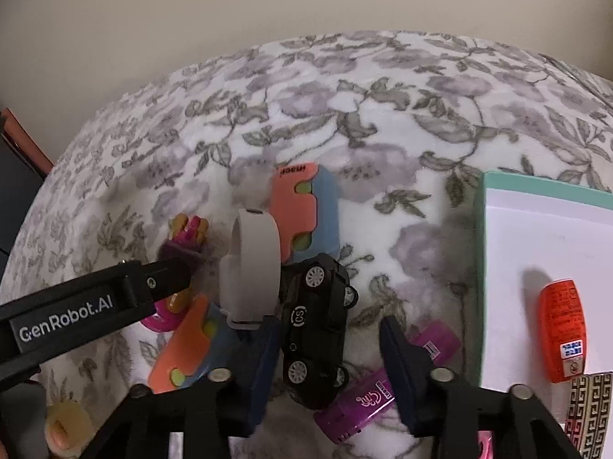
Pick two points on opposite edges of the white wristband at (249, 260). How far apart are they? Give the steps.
True size ≈ 6.2 cm
Edge pixels: (246, 329), (252, 210)
Apparent size = sqrt((252 - 246)^2 + (329 - 210)^2) = 119 px
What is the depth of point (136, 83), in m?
0.450
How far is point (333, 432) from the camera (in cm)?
11.2
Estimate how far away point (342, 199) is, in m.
0.180
